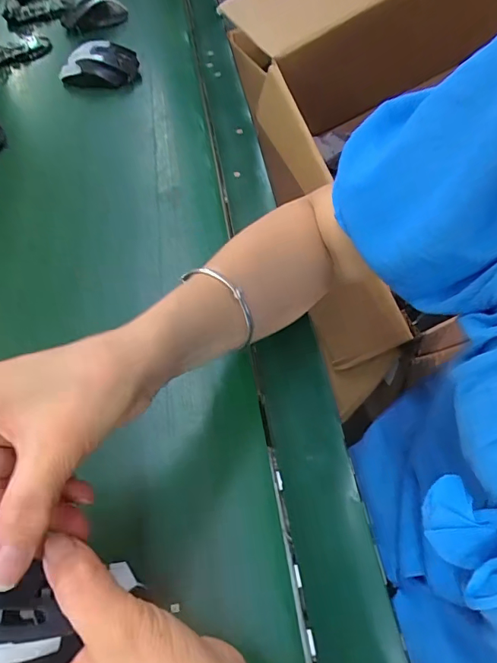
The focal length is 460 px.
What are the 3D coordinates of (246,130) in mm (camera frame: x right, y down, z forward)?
(-2, -246, 565)

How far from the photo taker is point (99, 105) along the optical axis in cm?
69.5

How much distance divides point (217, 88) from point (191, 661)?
2.133 feet

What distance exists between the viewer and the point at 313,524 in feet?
0.987

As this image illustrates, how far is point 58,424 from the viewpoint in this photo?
0.646 feet

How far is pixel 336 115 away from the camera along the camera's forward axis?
2.228 feet

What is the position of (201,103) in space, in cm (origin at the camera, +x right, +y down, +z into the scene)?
(-6.1, -30.0, 60.6)

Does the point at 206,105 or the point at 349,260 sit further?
the point at 206,105

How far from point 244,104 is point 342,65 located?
0.132 metres

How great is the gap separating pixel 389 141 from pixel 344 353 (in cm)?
35.1

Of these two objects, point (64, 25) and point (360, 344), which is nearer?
point (360, 344)

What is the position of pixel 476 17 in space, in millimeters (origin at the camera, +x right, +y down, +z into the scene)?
(306, -420, 617)

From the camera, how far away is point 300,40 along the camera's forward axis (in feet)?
3.009

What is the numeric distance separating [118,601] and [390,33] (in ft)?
2.112

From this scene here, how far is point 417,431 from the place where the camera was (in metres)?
0.419

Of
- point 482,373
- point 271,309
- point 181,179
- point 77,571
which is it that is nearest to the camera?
point 77,571

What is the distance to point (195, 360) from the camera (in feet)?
0.914

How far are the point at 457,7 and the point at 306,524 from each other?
2.141 feet

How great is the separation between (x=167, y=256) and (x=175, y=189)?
3.24 inches

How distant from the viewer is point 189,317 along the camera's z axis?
0.842ft

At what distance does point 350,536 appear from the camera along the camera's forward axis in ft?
0.969

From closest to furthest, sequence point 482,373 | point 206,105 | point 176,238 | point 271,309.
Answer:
point 482,373 < point 271,309 < point 176,238 < point 206,105

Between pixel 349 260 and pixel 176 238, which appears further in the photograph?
pixel 176 238
